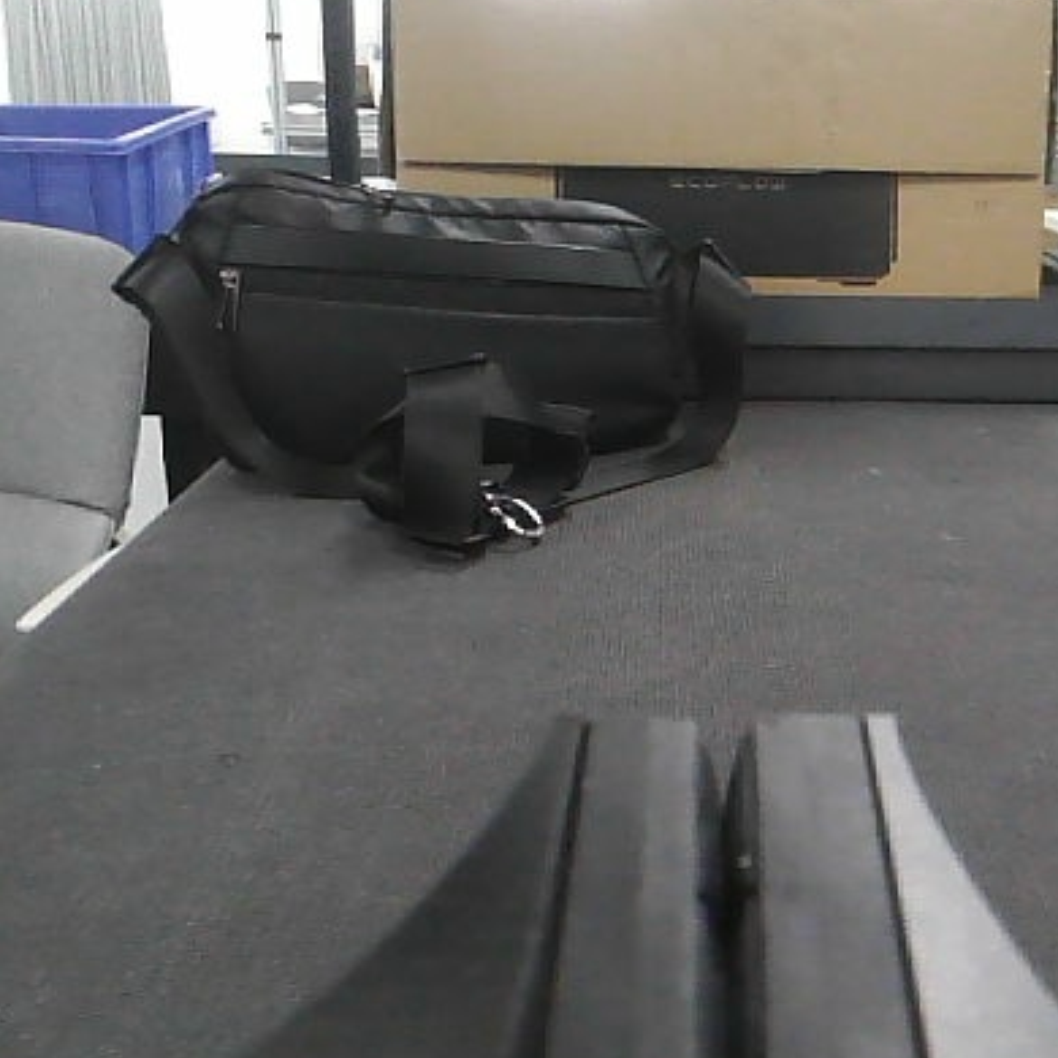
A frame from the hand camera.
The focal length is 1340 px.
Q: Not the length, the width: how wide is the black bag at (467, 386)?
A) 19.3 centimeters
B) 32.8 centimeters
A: B
